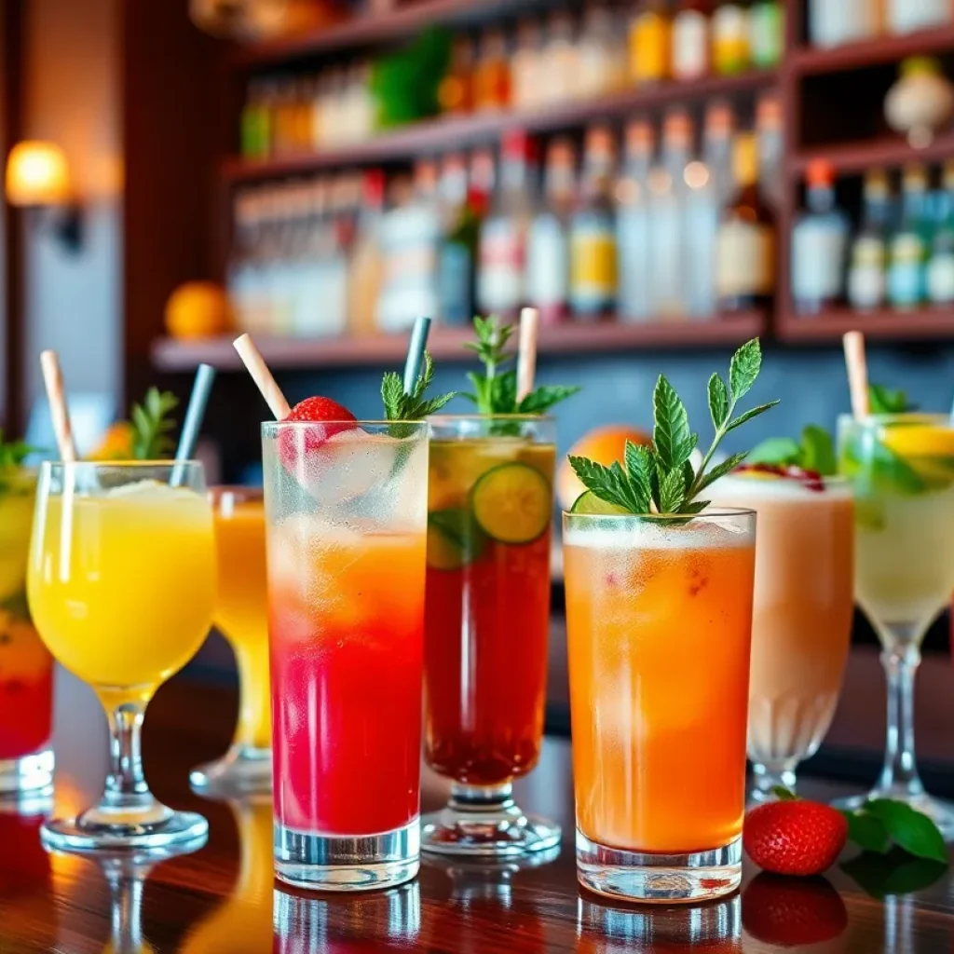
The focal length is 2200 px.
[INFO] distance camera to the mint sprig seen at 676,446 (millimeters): 701
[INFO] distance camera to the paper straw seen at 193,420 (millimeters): 862
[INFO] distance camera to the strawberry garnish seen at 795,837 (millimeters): 731
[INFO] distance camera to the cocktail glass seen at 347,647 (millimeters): 730
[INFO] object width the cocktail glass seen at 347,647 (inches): 1.9
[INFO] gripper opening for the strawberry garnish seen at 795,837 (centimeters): 2.5
